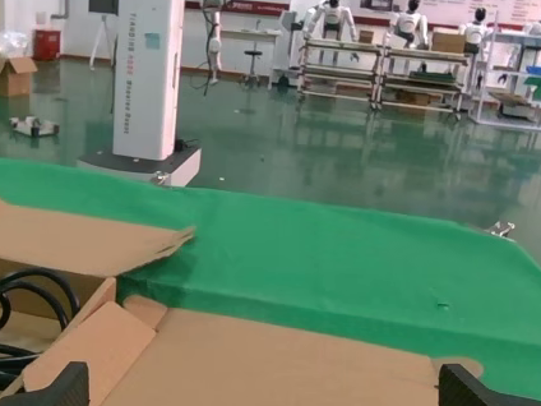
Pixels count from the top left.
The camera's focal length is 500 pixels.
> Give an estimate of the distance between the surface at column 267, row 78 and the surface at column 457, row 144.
278.9 cm.
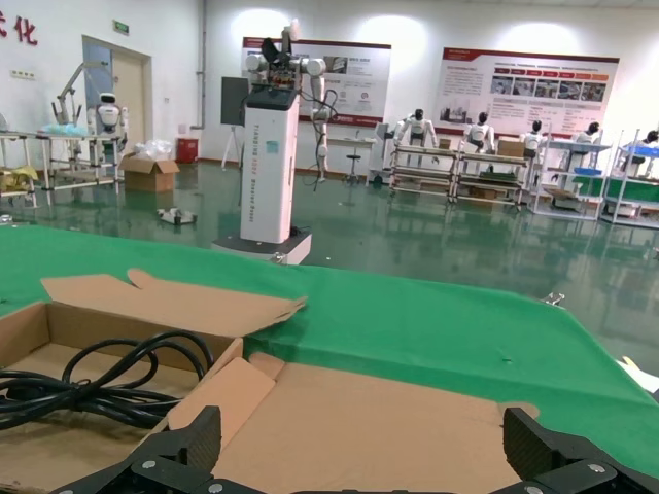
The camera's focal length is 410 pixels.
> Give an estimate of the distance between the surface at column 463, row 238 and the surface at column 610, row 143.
343.5 cm.
